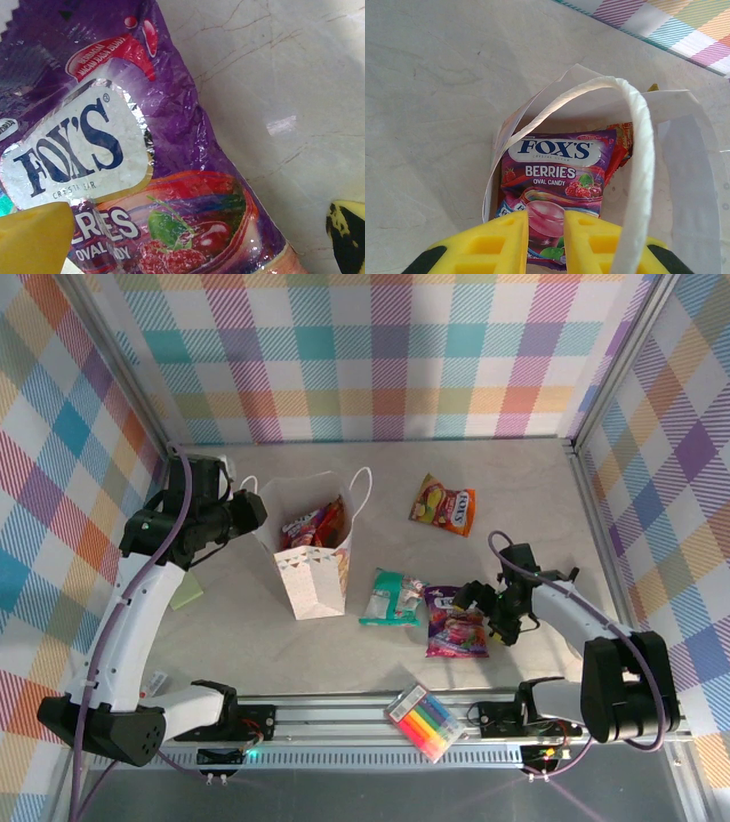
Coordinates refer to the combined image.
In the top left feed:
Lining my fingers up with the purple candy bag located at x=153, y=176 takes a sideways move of 1.3 centimeters left.
